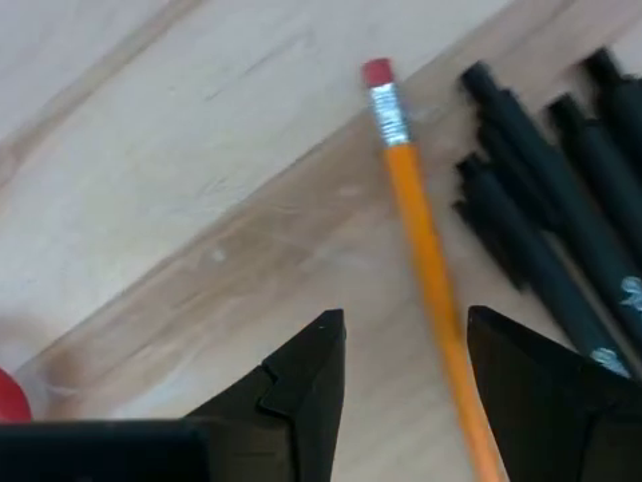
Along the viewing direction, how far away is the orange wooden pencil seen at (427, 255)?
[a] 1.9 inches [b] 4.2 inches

[b] 4.2 inches

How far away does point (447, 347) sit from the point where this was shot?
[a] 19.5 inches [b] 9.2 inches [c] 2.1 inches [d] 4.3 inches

[d] 4.3 inches

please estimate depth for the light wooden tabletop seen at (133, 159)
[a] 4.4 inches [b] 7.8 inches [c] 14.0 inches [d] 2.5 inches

[a] 4.4 inches

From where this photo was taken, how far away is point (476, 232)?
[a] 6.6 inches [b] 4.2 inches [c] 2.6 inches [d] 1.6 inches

[b] 4.2 inches

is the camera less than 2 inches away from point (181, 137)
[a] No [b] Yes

[a] No

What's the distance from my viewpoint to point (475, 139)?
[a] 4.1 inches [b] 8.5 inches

[a] 4.1 inches

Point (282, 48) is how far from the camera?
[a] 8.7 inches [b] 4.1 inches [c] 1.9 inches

[b] 4.1 inches

